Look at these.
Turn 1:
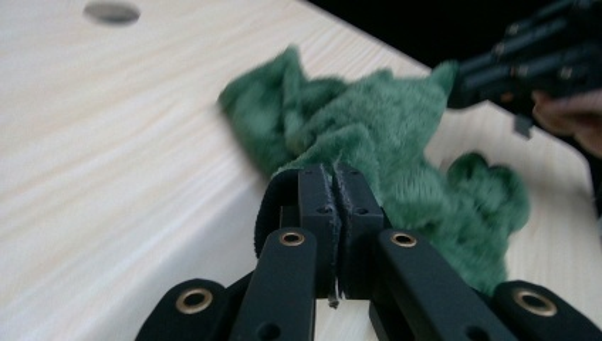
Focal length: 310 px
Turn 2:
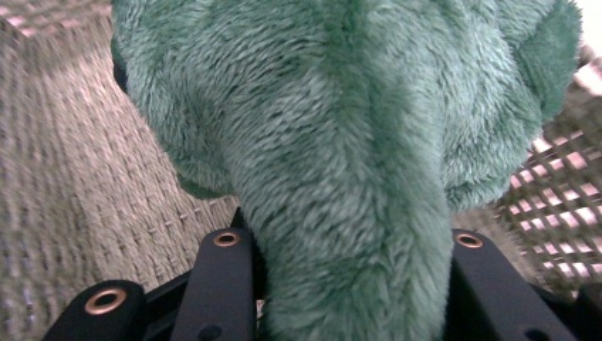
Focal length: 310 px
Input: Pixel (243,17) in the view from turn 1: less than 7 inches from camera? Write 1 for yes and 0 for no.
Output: 0
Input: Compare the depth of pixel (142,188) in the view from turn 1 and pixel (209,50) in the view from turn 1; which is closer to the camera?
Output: pixel (142,188) in the view from turn 1
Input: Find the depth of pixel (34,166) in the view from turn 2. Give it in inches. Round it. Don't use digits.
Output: eight inches
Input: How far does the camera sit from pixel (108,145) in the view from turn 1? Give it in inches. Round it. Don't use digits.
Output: eight inches
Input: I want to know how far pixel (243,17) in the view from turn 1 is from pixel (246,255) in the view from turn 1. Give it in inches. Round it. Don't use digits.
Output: twelve inches
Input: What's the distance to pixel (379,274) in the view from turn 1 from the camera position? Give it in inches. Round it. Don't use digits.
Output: three inches
